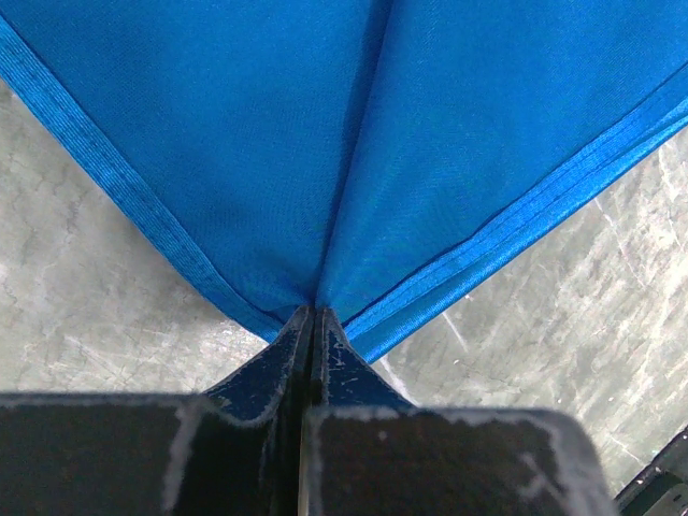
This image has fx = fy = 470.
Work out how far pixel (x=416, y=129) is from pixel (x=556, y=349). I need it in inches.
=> 5.1
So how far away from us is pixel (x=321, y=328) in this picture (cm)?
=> 12.1
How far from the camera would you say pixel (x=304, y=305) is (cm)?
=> 14.2
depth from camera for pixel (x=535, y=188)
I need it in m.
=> 0.158
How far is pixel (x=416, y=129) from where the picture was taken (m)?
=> 0.133
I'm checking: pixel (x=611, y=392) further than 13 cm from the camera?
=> Yes.
